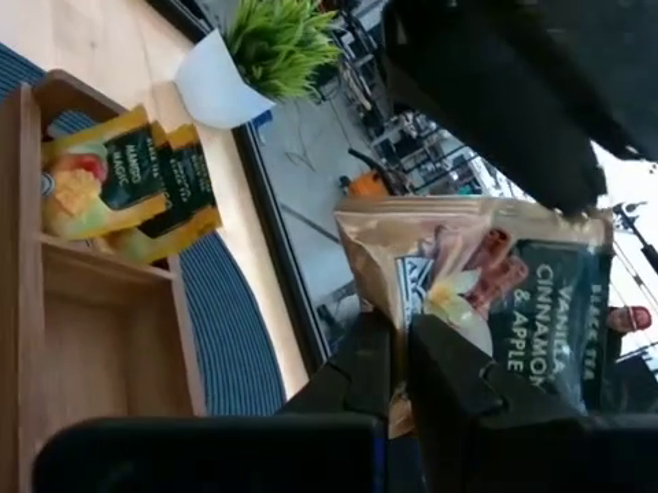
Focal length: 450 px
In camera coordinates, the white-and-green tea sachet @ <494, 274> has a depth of 10.9 centimeters.
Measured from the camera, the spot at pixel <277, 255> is 43.9 centimeters away.
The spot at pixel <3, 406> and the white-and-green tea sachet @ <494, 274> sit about 15.4 centimeters from each other.
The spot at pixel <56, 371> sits 19.5 centimeters from the camera.
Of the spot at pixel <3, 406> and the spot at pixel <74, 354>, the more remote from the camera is the spot at pixel <74, 354>.
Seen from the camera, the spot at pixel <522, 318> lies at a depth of 10.9 centimeters.
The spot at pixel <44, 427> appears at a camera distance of 14.3 centimeters.
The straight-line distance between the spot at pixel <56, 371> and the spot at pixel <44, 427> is 5.9 centimeters.
